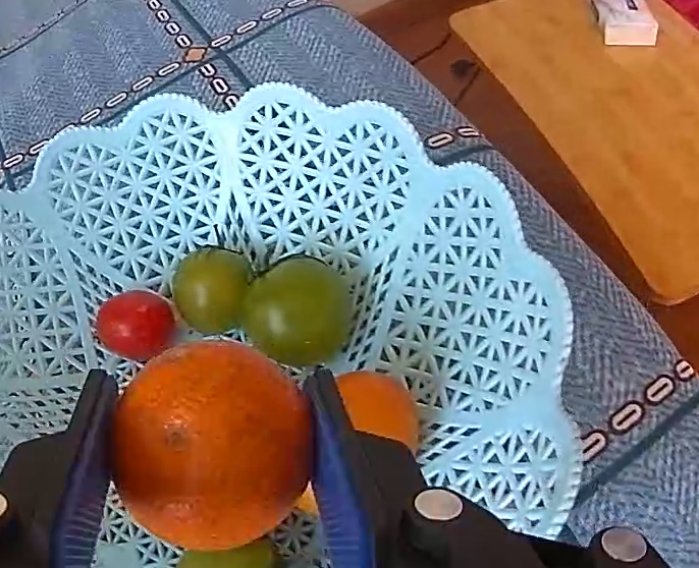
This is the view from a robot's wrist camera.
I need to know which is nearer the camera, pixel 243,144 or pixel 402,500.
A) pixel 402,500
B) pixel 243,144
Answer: A) pixel 402,500
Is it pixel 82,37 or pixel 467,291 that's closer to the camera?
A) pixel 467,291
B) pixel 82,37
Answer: A) pixel 467,291
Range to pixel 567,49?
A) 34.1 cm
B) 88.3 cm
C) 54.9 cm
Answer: B) 88.3 cm
